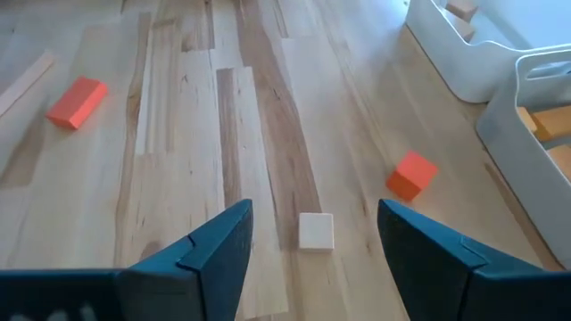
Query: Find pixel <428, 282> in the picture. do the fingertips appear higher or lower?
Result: Higher.
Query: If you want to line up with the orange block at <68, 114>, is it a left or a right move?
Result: Left.
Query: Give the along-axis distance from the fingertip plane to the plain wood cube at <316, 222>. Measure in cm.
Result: Approx. 11.9 cm.
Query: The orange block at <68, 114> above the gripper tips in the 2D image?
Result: Yes.
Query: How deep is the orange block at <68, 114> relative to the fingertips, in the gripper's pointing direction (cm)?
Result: Approx. 20.1 cm.
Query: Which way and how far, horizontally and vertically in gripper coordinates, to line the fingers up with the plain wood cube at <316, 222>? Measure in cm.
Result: 1.1 cm to the right, 8.1 cm down.
